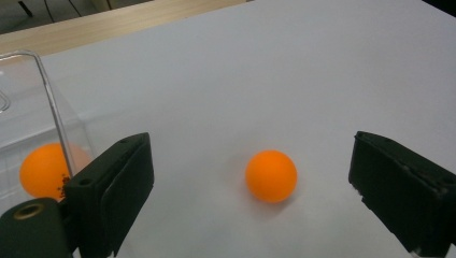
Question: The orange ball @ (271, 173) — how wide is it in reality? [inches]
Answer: 1.5

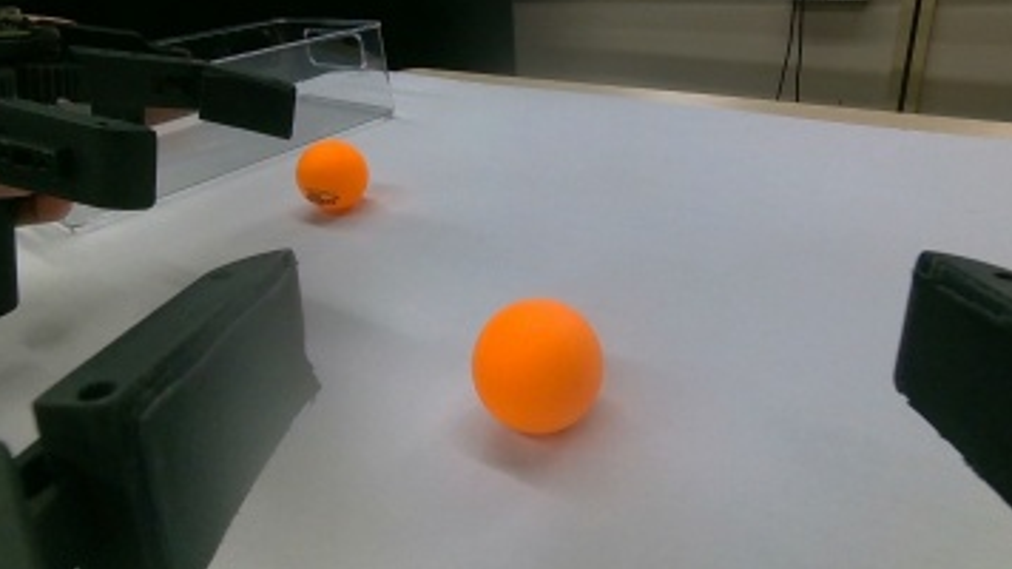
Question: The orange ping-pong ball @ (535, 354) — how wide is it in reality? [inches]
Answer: 1.4

